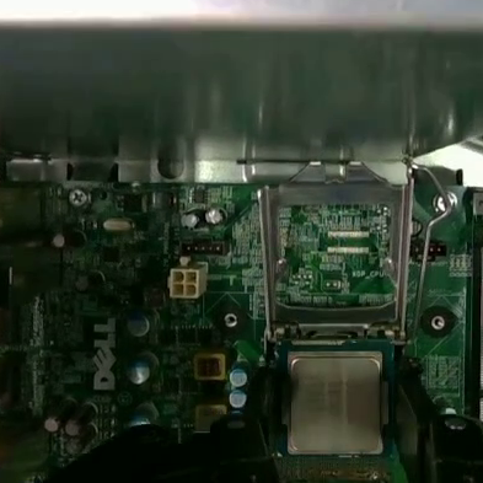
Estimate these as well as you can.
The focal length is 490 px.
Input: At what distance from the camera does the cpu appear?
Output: 15.2 cm.
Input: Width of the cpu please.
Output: 2.9 cm.
